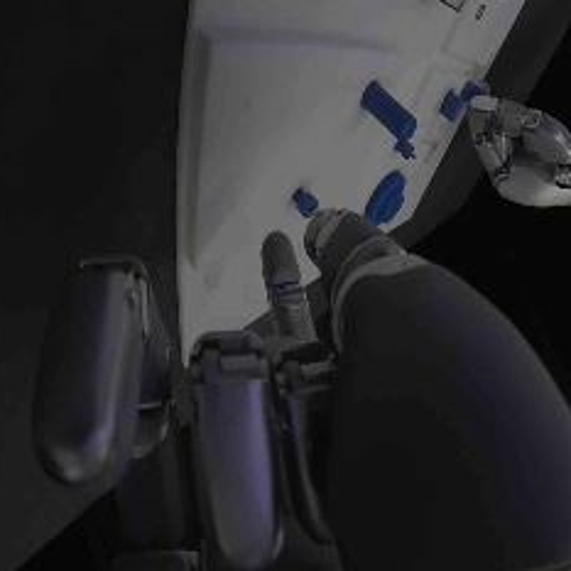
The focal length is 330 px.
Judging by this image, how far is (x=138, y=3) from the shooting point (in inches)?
4.30

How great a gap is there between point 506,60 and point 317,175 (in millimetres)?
356

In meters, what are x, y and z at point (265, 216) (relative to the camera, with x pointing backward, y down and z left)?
(-0.210, -0.035, 0.013)

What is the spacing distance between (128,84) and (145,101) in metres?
0.011

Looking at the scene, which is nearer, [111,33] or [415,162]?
[111,33]

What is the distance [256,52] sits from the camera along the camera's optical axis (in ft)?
0.438

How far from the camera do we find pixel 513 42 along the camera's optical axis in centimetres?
32.6

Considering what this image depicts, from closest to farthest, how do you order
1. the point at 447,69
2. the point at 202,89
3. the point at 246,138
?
the point at 202,89, the point at 246,138, the point at 447,69

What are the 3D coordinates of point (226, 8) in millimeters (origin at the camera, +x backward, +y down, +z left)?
(-125, -94, 30)

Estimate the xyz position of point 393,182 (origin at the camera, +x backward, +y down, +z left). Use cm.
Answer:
(-33.1, -8.9, -11.2)

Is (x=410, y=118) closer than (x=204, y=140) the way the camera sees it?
No

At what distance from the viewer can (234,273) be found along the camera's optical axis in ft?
0.818

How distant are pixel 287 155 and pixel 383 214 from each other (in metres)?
0.194

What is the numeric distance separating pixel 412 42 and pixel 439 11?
3.2 centimetres

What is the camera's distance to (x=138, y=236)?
0.180 m

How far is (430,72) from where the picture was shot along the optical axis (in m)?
0.245

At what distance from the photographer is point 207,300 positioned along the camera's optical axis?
247 millimetres

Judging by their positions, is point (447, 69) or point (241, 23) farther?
point (447, 69)

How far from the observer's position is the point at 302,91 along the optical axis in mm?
164

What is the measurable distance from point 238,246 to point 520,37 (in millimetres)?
445

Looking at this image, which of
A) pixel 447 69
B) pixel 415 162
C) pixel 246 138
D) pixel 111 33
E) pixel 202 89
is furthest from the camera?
pixel 415 162

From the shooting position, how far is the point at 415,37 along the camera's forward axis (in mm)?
206

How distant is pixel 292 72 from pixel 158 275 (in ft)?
0.413
